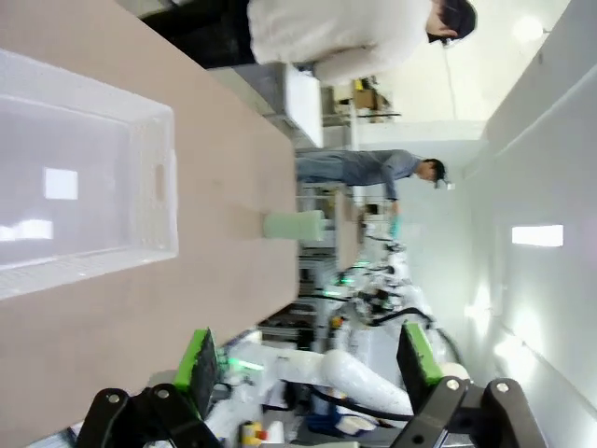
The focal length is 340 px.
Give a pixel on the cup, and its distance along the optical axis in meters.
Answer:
(293,225), 0.936 meters

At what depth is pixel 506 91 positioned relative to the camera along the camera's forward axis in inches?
134.94

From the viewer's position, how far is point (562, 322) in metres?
1.99

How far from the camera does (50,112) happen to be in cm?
30.8

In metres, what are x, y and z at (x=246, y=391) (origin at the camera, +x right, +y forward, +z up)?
(-0.171, 1.031, -0.542)

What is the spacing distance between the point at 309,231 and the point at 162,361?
0.54 metres

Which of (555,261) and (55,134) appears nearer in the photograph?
(55,134)

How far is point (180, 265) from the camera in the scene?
1.868 feet

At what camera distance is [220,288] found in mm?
699

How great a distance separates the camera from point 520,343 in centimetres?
266.6

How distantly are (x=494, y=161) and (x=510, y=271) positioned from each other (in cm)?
141.0

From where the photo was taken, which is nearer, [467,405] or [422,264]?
[467,405]

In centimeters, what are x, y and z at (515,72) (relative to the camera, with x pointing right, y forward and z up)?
(261.0, 315.6, 188.0)

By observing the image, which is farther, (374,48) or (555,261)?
(555,261)

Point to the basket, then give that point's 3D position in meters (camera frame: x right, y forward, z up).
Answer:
(164, 121), at (-0.188, 0.435, 0.151)

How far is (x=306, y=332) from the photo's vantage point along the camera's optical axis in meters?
2.77

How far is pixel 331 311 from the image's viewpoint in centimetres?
273.3

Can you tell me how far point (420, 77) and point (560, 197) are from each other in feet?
8.03

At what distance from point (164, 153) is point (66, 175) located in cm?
14.3
